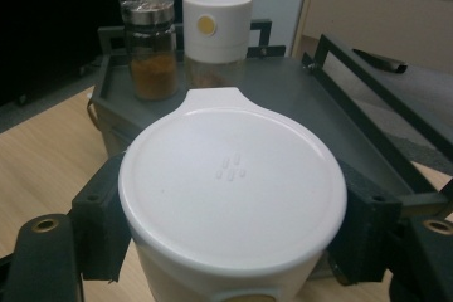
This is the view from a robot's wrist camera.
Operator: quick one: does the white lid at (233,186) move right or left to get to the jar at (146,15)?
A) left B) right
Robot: A
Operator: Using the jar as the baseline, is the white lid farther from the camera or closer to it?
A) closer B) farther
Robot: A
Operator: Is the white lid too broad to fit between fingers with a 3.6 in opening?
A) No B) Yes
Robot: A
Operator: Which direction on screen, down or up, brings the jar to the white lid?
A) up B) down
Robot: B
